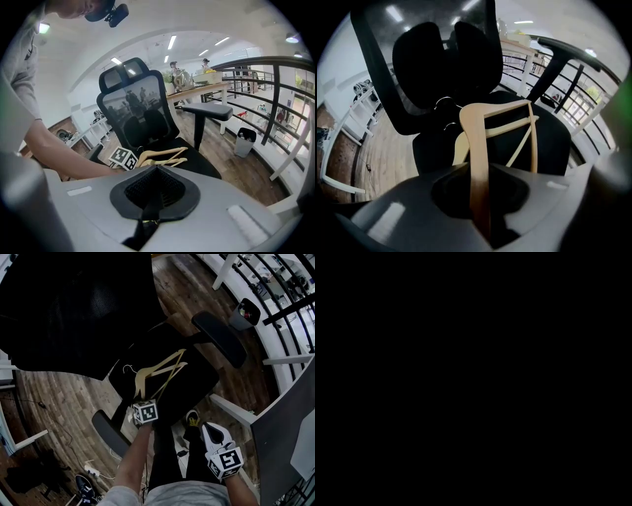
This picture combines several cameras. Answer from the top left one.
For the spot at pixel x=158, y=60 and the spot at pixel x=140, y=78, how much farther from the camera is the first? (in centimetres)
393.1 cm
Need depth of the spot at pixel x=158, y=61 from the camera. (in centimetres)
444.1 cm
Using depth, how far is the spot at pixel x=177, y=87 from the spot at pixel x=218, y=121? (in centimetres)
103.9 cm
Is it the case that the spot at pixel x=133, y=68 is closer to the camera than the spot at pixel x=177, y=87? Answer yes or no.
yes
For this image, is the camera closer to the spot at pixel x=218, y=121 or not, when compared with the spot at pixel x=171, y=98? Answer yes or no.
no
Let me check the distance from the spot at pixel x=158, y=61 to the spot at pixel x=158, y=60. (in centimetres)
8.5 cm
